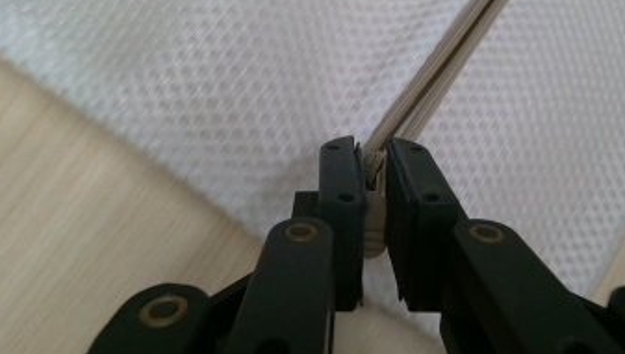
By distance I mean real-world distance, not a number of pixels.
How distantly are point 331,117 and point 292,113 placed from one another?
0.01 metres

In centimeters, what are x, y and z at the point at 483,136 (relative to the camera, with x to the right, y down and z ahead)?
(5.7, -1.4, 13.0)

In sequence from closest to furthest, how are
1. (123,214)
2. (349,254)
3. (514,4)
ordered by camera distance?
1. (349,254)
2. (123,214)
3. (514,4)

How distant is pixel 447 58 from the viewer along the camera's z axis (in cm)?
13.2

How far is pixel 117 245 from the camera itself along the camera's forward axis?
4.51 inches

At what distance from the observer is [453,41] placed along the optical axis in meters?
0.13

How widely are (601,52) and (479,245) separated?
0.12 metres

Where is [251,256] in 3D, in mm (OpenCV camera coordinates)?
(-17, 23, 117)

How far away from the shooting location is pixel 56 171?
0.12 m

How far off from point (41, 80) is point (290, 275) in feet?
0.33

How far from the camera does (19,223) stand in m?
0.11

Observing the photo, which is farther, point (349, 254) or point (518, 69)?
point (518, 69)

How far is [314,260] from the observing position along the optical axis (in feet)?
0.22

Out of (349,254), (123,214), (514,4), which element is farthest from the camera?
(514,4)

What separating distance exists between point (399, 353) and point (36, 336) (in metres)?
0.10

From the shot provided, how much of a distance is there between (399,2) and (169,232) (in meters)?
0.10

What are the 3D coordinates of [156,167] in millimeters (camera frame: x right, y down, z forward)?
(-44, -3, 119)

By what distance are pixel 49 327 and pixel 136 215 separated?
3.5 centimetres

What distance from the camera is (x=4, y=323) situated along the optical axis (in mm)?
109

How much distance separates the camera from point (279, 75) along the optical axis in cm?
12.6

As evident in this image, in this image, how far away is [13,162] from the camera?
0.12 m

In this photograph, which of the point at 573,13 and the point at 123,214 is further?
the point at 573,13
